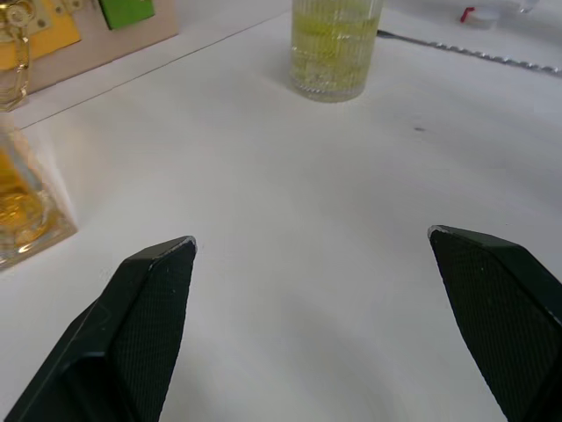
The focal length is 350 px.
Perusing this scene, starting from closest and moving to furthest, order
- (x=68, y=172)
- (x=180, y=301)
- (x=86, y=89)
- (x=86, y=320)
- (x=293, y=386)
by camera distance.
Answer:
(x=86, y=320) → (x=180, y=301) → (x=293, y=386) → (x=68, y=172) → (x=86, y=89)

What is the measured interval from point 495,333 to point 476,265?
15mm

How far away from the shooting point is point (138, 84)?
0.326 metres

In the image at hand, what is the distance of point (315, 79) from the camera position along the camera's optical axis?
0.280m

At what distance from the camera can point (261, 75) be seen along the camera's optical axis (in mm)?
334

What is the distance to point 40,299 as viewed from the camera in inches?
7.35

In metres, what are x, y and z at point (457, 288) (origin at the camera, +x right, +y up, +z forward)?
(0.045, -0.020, 0.088)

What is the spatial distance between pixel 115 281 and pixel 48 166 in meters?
0.237

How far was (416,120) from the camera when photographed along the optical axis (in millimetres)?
287

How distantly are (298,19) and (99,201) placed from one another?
19.5cm

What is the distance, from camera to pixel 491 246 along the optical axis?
75 millimetres

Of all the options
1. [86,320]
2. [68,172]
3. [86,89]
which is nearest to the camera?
[86,320]

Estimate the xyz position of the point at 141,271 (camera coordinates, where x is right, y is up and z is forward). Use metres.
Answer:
(-0.028, -0.012, 0.071)

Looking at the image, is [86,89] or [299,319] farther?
[86,89]

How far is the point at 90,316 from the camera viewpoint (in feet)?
0.201

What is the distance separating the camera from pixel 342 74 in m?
0.274

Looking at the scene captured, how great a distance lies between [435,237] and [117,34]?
0.342 meters

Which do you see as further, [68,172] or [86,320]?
[68,172]

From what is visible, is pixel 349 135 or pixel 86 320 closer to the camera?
pixel 86 320

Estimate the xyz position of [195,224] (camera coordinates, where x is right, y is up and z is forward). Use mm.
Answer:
(-54, -9, 218)

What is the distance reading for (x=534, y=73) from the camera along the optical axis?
0.332 meters

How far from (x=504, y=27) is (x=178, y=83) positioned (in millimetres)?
373

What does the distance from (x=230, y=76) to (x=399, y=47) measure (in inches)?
7.26
